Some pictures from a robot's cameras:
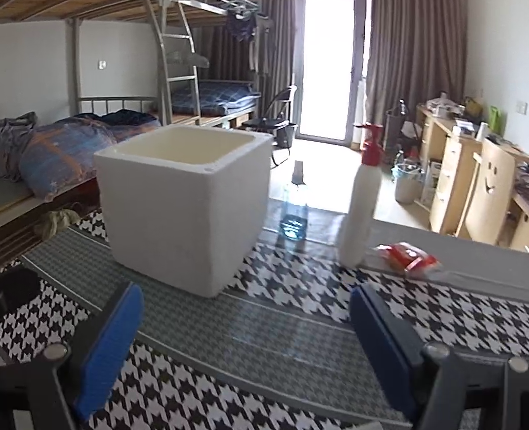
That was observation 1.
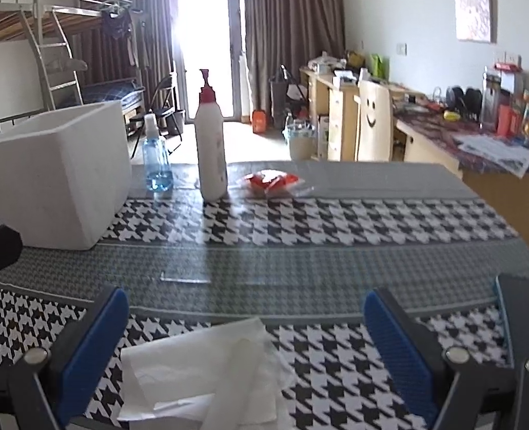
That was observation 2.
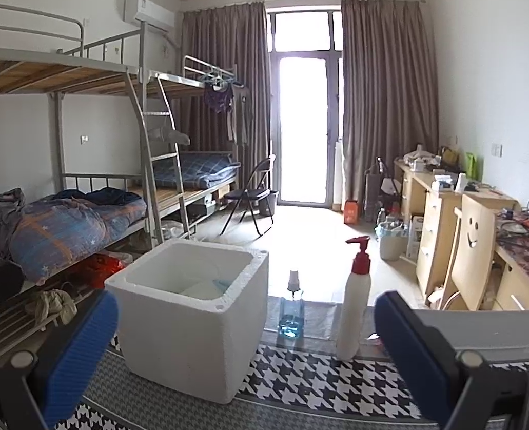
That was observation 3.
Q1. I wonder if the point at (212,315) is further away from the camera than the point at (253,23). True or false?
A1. false

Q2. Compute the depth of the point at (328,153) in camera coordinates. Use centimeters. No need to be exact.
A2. Around 387 cm.

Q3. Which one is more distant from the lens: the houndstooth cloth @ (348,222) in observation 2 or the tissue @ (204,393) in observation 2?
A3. That would be the houndstooth cloth.

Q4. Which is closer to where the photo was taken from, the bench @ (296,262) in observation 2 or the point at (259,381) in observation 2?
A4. The nearer one is the point at (259,381) in observation 2.

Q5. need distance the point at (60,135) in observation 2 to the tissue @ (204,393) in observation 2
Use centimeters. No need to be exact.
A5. Straight line: 29 cm.

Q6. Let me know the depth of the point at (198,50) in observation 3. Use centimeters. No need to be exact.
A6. 377 cm from the camera.

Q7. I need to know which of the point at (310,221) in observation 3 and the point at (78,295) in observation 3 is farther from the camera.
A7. I'd go with the point at (310,221) in observation 3.

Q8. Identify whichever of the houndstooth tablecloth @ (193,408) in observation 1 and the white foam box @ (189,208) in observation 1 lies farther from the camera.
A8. The white foam box is further away.

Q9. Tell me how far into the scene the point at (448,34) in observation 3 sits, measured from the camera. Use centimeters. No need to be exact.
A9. About 248 cm.

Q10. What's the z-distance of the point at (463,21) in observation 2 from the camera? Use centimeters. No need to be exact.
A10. 111 cm or so.

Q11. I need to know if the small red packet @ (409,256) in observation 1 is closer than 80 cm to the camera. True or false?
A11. true

